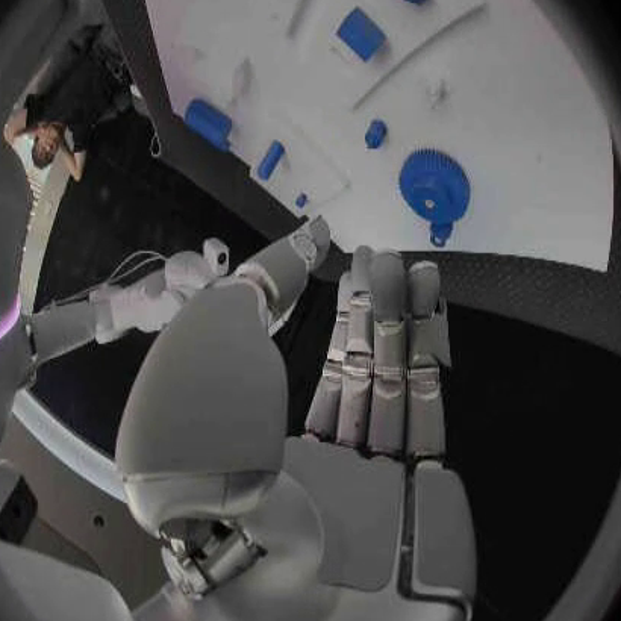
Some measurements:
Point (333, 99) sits 135 millimetres from the camera.
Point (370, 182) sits 204 millimetres from the camera.
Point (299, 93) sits 144 millimetres from the camera.
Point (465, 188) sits 123 millimetres from the camera.
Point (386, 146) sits 152 millimetres from the camera.
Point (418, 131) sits 122 millimetres from the camera.
